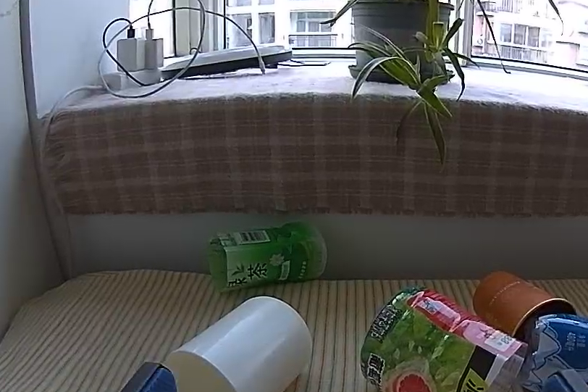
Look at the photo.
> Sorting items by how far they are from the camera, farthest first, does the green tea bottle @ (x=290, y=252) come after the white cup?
no
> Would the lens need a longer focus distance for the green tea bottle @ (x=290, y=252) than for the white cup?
yes
